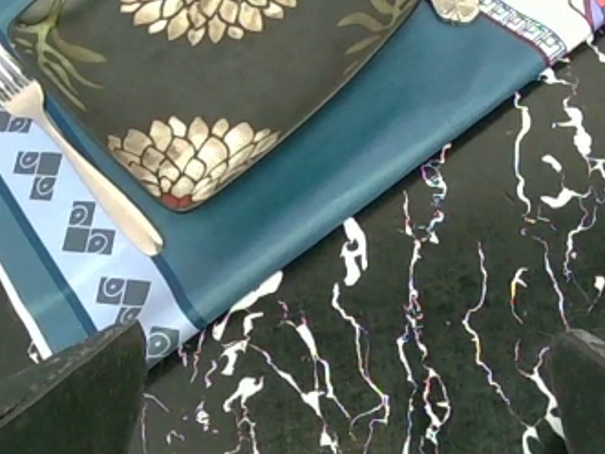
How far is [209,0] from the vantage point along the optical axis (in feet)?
1.451

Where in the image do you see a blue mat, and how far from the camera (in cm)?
[373, 154], 37.6 cm

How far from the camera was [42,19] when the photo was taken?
45.1 cm

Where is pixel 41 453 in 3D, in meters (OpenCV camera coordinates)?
(-0.037, 0.032, 0.103)

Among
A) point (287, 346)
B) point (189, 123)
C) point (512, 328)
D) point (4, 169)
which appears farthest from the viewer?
point (4, 169)

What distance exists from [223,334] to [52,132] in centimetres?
17.1

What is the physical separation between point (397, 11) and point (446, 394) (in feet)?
0.677

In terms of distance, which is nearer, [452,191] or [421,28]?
[452,191]

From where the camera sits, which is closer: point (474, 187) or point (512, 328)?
point (512, 328)

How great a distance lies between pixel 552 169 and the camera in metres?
0.360

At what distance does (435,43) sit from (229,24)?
0.124m

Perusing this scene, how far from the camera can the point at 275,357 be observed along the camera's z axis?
359mm

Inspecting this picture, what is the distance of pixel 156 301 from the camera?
37.5 cm

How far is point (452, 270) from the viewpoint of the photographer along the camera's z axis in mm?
353

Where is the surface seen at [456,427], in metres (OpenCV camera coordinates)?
(0.072, 0.093, 0.325)

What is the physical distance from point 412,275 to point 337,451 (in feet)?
0.307

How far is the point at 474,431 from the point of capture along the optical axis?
0.322 meters

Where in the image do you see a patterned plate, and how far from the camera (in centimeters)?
[218,26], 43.3 centimeters

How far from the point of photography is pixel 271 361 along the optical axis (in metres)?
0.359
